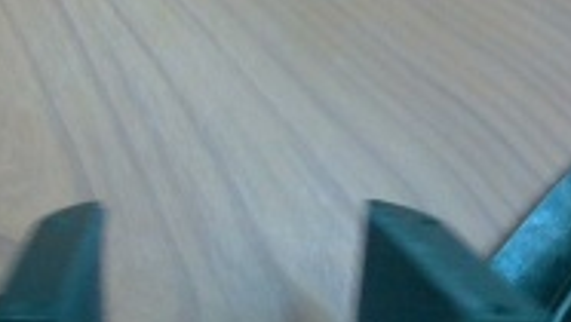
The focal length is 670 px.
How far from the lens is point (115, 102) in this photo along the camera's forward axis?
0.496ft

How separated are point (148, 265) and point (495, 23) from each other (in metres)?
0.097

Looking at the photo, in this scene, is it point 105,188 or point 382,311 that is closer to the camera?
point 382,311

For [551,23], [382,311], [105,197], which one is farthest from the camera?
[551,23]

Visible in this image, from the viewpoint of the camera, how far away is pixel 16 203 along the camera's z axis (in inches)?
5.53

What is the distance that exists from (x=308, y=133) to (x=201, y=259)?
0.122 feet

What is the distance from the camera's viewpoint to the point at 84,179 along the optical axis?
144 millimetres

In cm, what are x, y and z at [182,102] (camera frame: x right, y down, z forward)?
(-2.4, -1.3, 15.2)

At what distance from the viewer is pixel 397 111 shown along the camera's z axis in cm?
15.6

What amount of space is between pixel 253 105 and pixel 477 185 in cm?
5.1

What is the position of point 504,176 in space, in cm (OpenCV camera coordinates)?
(4.6, 0.4, 15.2)

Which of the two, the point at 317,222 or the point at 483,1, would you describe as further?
the point at 483,1

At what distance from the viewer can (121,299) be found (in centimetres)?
13.5

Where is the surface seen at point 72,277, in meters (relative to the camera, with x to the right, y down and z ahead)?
(-0.026, 0.014, 0.077)

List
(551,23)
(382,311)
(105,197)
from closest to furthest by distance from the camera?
(382,311)
(105,197)
(551,23)

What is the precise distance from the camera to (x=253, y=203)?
0.475ft

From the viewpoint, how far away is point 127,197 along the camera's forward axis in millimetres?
143

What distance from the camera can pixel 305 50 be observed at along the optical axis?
160 millimetres

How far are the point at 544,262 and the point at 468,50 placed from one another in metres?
0.050

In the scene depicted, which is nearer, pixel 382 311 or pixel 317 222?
pixel 382 311

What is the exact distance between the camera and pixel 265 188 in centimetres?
14.7
